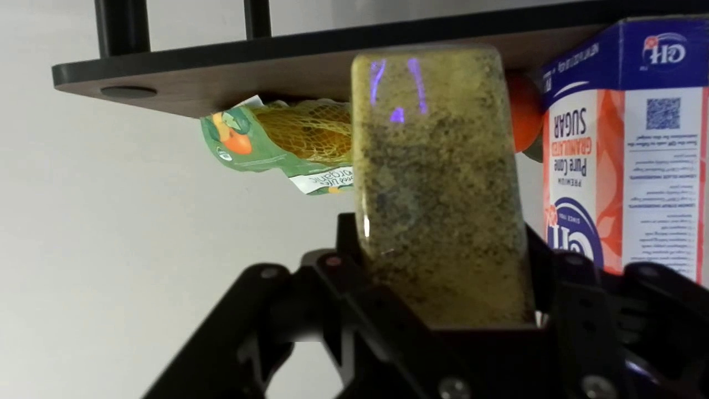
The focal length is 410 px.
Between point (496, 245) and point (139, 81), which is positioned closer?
point (496, 245)

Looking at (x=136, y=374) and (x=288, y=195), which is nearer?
(x=288, y=195)

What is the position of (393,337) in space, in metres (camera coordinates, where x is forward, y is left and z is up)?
(0.084, -0.008, -0.028)

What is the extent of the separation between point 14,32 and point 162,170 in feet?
1.122

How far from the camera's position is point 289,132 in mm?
319

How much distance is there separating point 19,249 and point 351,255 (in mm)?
850

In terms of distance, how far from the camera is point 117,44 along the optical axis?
256mm

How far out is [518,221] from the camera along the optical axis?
0.440ft

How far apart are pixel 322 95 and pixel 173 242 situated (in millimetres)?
485

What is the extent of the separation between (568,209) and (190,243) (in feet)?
1.997

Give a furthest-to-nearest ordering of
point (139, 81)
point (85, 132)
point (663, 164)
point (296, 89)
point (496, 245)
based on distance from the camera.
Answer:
point (85, 132)
point (296, 89)
point (139, 81)
point (663, 164)
point (496, 245)

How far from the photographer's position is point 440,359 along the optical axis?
0.246 ft

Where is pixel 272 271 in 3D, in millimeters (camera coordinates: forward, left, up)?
(115, 24, -20)

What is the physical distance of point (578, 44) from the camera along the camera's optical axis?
0.224m

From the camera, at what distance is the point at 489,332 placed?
3.75 inches

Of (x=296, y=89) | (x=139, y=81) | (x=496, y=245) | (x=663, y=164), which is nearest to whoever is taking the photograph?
(x=496, y=245)

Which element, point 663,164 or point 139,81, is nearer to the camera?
point 663,164

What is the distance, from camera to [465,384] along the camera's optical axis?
7.0 centimetres

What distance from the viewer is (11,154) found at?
0.709m

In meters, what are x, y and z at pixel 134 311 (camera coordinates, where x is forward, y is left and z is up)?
(0.711, 0.389, -0.195)

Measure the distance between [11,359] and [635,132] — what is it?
3.300ft

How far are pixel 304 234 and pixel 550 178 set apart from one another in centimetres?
45.6

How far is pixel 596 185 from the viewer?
0.205 m
